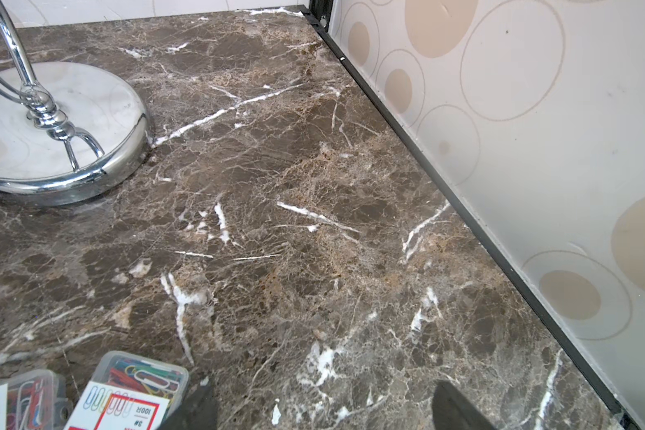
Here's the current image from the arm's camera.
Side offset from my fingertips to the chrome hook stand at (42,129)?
left by 0.238 metres
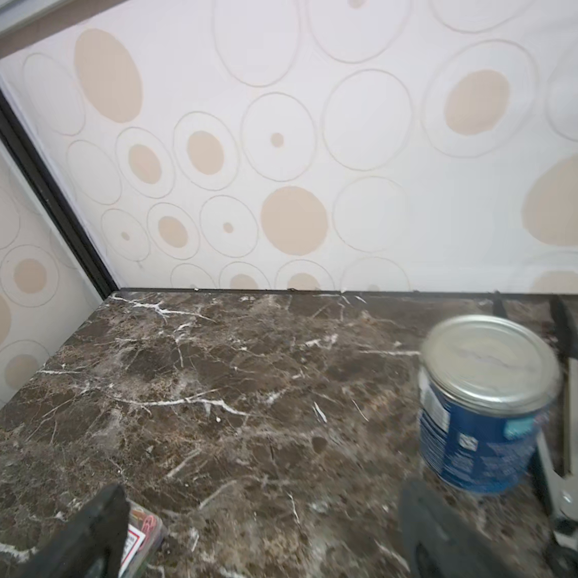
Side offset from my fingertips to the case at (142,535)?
left by 0.106 metres
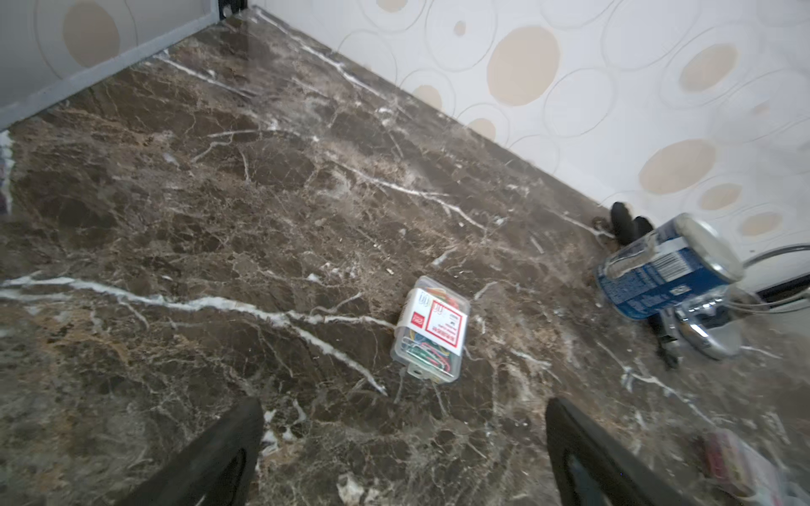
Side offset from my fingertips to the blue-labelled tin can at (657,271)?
right by 0.298 metres
